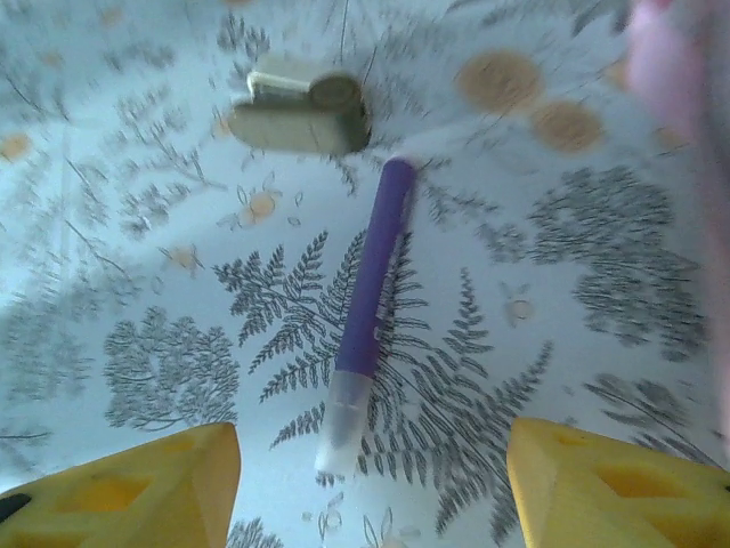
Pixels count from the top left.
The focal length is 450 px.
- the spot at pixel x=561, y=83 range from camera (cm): 21
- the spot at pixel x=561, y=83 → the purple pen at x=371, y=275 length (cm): 13
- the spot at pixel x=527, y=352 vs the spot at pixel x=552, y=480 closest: spot at pixel x=552, y=480
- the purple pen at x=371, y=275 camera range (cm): 18
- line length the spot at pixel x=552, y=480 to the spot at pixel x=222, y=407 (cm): 14
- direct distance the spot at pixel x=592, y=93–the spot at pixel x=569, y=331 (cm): 12
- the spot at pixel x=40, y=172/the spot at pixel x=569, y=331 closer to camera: spot at pixel x=569, y=331
